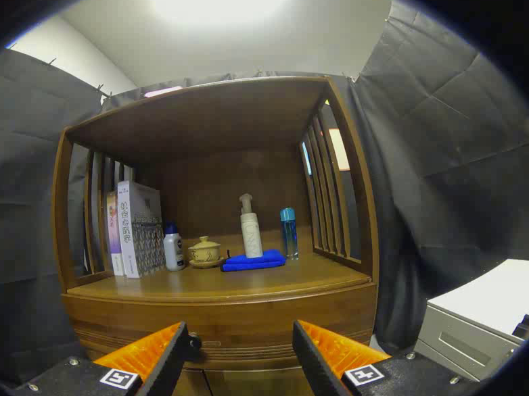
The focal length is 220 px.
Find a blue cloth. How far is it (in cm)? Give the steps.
Location: (239, 263)
Opposite edges: (222, 266), (283, 256)
Size in pixels = √((283 - 222)² + (266 - 256)²) = 62 px
True size ≈ 13.0 cm
Distance = focal length · true size / size in pixels = 220 · 13.0 / 62 = 46.1 cm
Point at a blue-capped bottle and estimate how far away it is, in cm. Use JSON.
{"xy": [287, 214], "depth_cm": 51.4}
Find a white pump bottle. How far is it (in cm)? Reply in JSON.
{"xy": [247, 216], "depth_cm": 54.1}
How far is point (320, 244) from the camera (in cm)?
54.9
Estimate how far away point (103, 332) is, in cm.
28.6
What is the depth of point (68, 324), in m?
0.654
